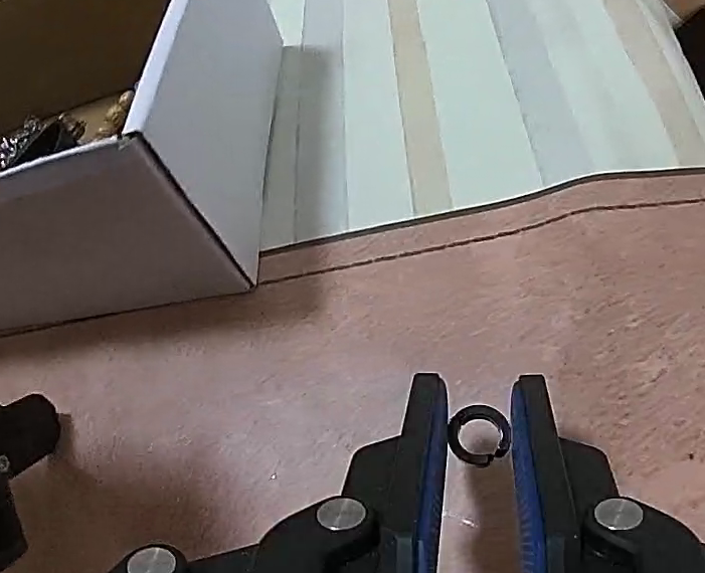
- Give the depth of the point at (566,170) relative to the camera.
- About 7.0 inches
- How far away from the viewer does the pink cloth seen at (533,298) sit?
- About 6.4 inches
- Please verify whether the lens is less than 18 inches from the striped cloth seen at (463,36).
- Yep
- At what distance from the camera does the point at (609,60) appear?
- About 7.7 inches
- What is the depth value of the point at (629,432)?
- About 5.4 inches
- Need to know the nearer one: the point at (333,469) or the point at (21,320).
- The point at (333,469)
